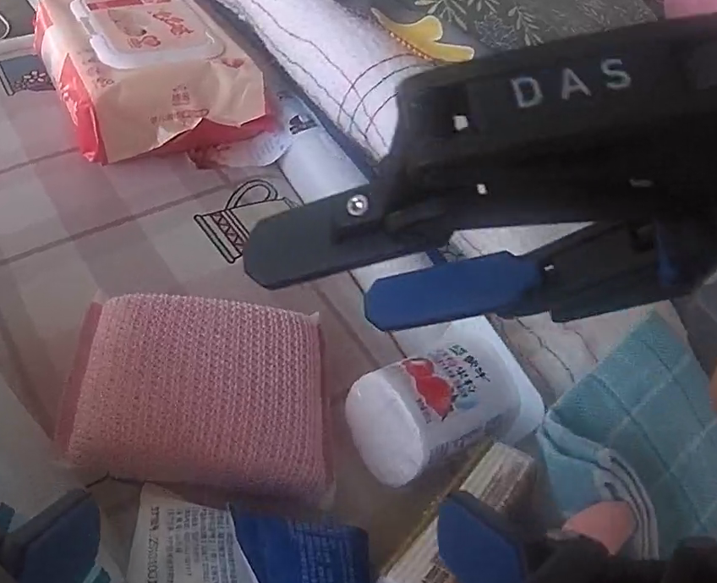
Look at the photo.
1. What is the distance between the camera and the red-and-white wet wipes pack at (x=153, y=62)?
32.5 cm
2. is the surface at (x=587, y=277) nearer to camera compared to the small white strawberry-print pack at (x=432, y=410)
yes
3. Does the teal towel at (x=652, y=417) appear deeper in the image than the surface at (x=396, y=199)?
yes
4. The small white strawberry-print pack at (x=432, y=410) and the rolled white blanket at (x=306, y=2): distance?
25.3 cm
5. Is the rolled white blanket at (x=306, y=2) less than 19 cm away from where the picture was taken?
no
